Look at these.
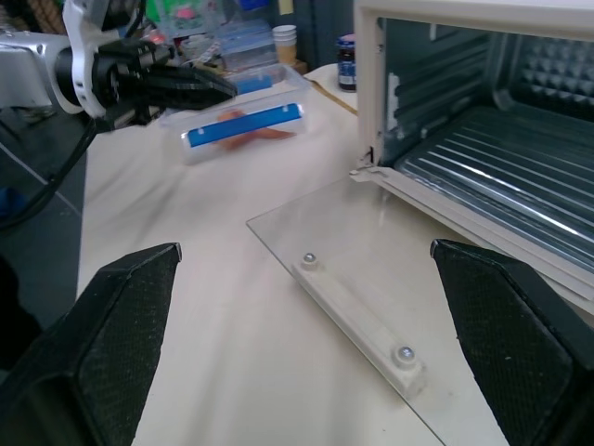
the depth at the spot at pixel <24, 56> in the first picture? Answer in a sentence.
Judging by eye, the spot at pixel <24, 56> in the first picture is 29.6 cm from the camera.

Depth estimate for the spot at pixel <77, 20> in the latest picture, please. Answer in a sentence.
Judging by eye, the spot at pixel <77, 20> in the latest picture is 27.9 cm from the camera.

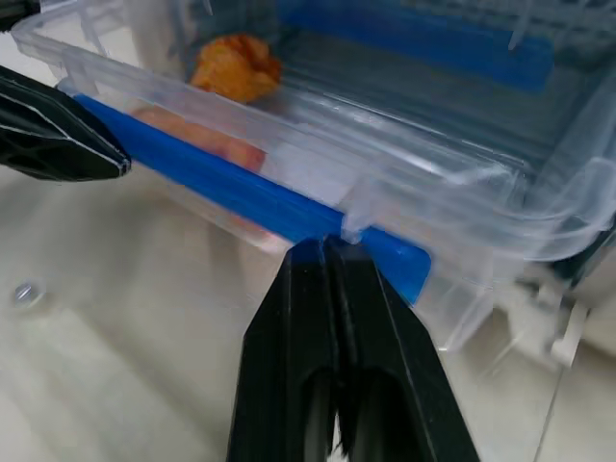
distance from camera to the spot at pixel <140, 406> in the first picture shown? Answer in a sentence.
The camera is separated from the spot at pixel <140, 406> in the first picture shown by 7.5 cm.

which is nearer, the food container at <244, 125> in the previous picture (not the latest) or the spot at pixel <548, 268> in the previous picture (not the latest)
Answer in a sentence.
In the comparison between the food container at <244, 125> in the previous picture (not the latest) and the spot at pixel <548, 268> in the previous picture (not the latest), the closer to the camera is the spot at pixel <548, 268> in the previous picture (not the latest).

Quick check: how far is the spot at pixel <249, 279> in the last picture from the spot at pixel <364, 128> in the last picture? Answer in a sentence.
The spot at pixel <249, 279> in the last picture and the spot at pixel <364, 128> in the last picture are 12.4 cm apart.

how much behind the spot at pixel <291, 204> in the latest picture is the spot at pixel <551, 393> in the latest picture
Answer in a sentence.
The spot at pixel <551, 393> in the latest picture sits deeper in the scene than the spot at pixel <291, 204> in the latest picture, by 4.1 cm.

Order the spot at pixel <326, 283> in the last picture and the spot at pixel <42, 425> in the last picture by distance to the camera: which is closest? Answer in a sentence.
Between the spot at pixel <326, 283> in the last picture and the spot at pixel <42, 425> in the last picture, the one closer to the camera is the spot at pixel <326, 283> in the last picture.

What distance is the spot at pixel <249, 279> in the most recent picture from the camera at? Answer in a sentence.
The spot at pixel <249, 279> in the most recent picture lies at roughly 20.0 cm from the camera.

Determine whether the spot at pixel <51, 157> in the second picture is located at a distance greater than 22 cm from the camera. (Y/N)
N

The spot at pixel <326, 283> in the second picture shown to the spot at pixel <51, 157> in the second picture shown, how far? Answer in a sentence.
The distance separating the spot at pixel <326, 283> in the second picture shown and the spot at pixel <51, 157> in the second picture shown is roughly 11.0 cm.

